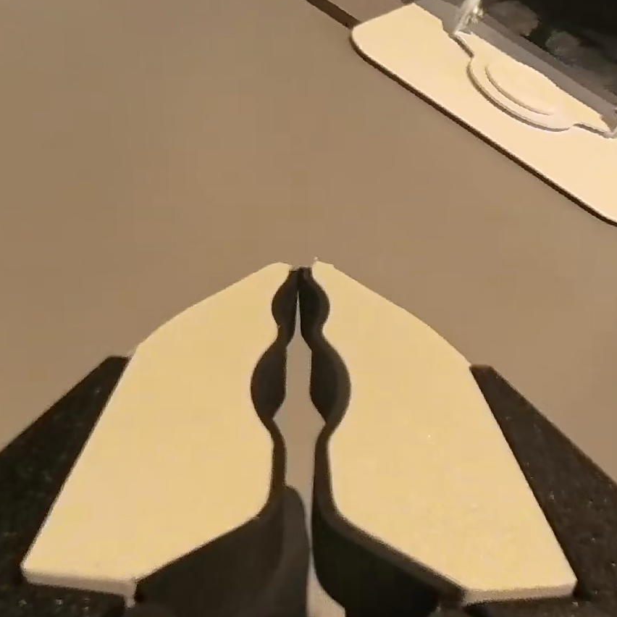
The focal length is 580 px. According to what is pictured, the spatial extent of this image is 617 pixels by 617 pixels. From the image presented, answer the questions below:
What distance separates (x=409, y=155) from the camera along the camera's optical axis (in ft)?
1.073

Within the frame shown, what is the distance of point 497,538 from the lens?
0.221ft

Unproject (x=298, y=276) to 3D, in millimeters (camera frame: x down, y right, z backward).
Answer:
(-7, -2, -124)

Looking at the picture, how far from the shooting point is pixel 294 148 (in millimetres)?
296

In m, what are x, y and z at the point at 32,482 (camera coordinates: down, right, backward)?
(0.022, -0.034, -0.072)

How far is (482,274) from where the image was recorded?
282 mm

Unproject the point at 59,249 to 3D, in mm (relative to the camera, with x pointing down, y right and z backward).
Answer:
(-21, -90, -209)

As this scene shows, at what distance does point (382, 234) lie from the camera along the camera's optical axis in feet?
0.905

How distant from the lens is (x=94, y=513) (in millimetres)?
69

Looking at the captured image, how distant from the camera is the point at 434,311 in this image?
0.255 m

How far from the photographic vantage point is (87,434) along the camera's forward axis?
0.259ft

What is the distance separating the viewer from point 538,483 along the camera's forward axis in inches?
2.92
